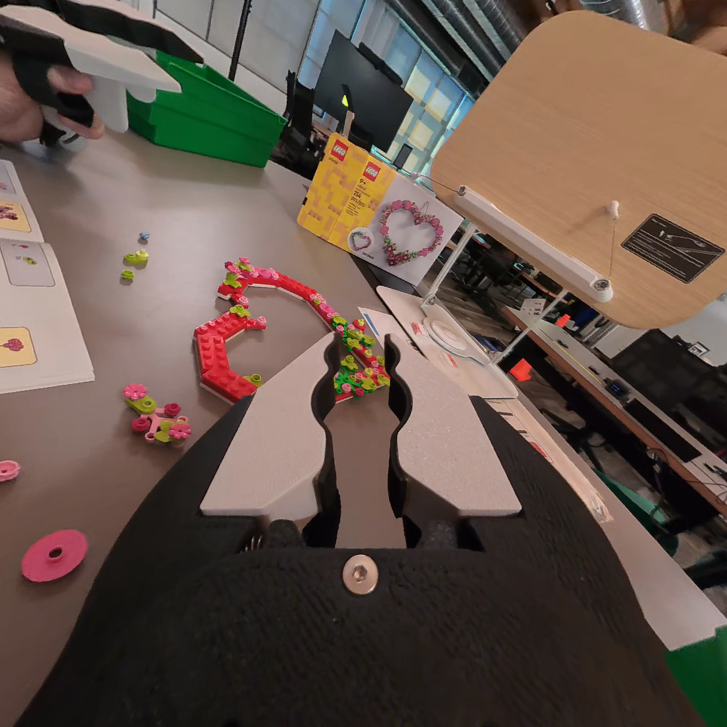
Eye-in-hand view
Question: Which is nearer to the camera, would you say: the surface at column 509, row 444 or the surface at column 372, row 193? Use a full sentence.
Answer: From the camera's viewpoint, the closer of the surface at column 509, row 444 and the surface at column 372, row 193 is the surface at column 509, row 444.

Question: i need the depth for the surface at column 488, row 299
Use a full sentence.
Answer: Measured from the camera, the surface at column 488, row 299 is 174.8 in away.

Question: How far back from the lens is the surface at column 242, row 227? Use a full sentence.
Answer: The surface at column 242, row 227 is at a depth of 15.3 in.

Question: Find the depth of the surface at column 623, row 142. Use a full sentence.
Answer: The distance between the camera and the surface at column 623, row 142 comes out to 12.6 in.

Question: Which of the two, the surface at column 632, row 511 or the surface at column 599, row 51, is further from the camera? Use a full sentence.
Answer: Comparing the surface at column 632, row 511 with the surface at column 599, row 51, the object at greater depth is the surface at column 632, row 511.

